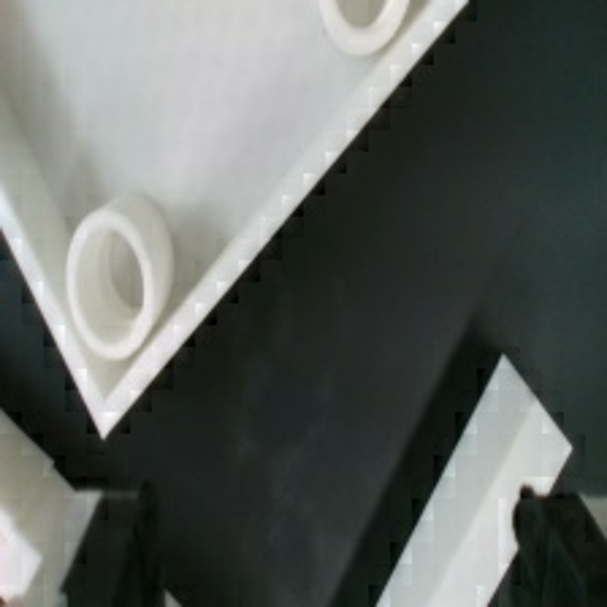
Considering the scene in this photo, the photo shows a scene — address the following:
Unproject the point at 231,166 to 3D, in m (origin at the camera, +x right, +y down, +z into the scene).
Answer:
(-0.032, -0.031, 0.180)

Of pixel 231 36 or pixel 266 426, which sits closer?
pixel 231 36

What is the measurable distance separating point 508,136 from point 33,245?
7.51 inches

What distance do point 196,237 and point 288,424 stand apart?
63mm

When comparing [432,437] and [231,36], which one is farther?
[432,437]

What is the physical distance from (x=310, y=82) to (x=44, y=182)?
0.373 feet

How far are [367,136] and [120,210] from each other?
3.92 inches

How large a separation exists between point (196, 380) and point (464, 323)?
0.123 m

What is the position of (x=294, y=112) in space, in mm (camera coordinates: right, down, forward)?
(-6, -43, 177)

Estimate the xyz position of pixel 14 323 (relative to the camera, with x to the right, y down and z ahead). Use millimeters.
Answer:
(-130, 6, 191)

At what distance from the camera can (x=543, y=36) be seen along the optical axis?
177mm

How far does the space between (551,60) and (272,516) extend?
0.167m

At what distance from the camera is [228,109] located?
176 millimetres

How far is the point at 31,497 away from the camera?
0.581 ft

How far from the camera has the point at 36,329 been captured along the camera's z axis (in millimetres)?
191

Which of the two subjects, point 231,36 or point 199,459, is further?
point 199,459

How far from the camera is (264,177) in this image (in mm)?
181

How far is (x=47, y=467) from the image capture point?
0.630 ft

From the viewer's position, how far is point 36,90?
0.176 m

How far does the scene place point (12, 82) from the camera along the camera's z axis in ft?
0.575

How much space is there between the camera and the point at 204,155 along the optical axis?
17.9 centimetres
